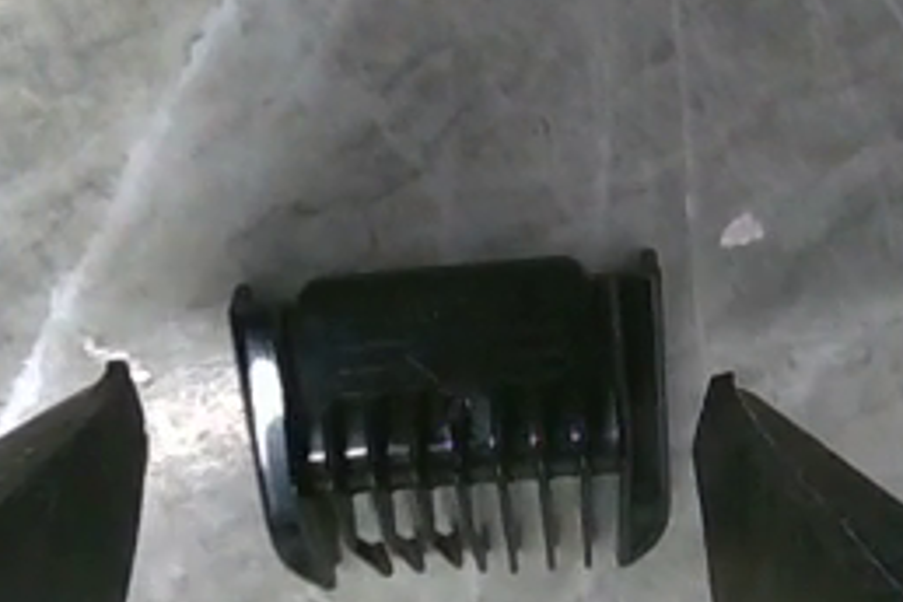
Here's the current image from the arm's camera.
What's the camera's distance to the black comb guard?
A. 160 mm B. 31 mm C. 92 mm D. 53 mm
A.

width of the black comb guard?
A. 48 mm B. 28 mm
A.

